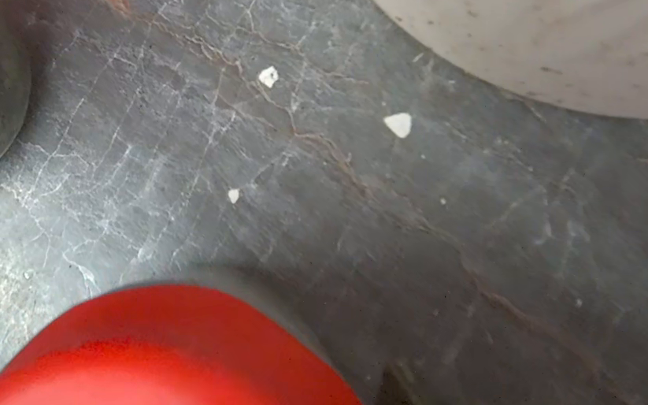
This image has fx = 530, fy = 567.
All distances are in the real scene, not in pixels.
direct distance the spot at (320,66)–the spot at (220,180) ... 5.5 centimeters
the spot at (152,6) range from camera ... 19.6 centimeters
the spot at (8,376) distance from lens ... 6.4 centimeters
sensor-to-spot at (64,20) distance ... 19.1 centimeters
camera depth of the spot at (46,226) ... 18.5 centimeters
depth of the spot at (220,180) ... 19.4 centimeters
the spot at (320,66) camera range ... 20.2 centimeters
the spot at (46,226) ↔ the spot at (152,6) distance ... 9.1 centimeters
